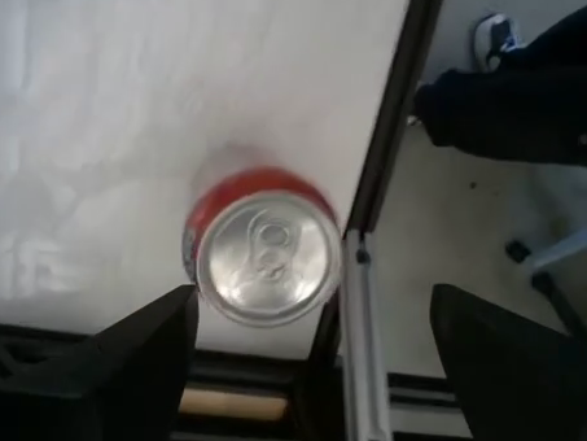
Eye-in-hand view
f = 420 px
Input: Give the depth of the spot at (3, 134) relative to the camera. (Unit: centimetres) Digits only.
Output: 23.1
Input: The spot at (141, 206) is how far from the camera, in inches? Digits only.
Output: 10.2
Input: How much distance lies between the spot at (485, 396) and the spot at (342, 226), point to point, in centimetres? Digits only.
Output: 21.1
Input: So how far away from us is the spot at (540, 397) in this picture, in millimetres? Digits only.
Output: 68
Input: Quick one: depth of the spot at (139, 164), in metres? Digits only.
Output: 0.252
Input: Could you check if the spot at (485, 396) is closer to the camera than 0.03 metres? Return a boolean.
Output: False
